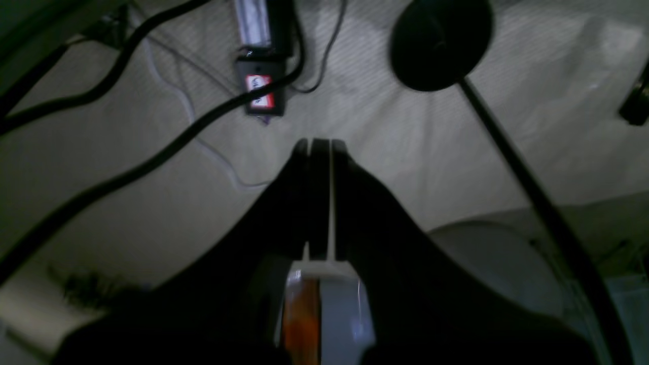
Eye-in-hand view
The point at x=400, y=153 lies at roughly 0.30 metres from the camera.
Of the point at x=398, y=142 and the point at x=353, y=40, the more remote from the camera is the point at x=398, y=142.
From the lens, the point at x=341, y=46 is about 0.22 metres away.
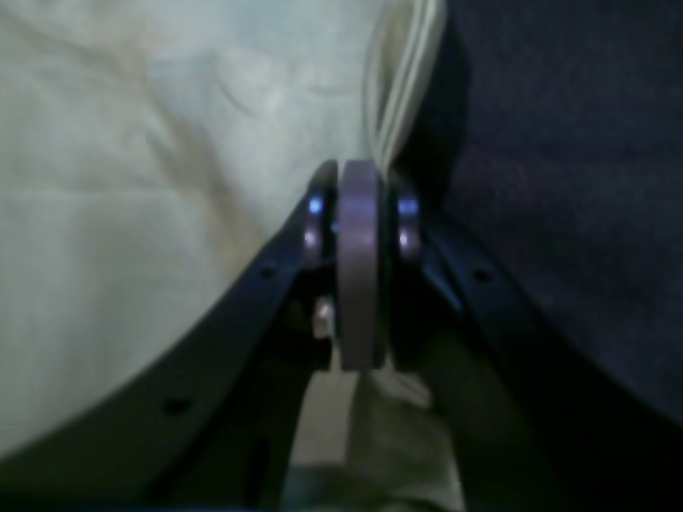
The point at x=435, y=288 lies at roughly 0.08 metres from the camera.
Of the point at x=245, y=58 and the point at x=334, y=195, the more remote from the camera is the point at x=245, y=58.
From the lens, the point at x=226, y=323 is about 0.07 metres away.
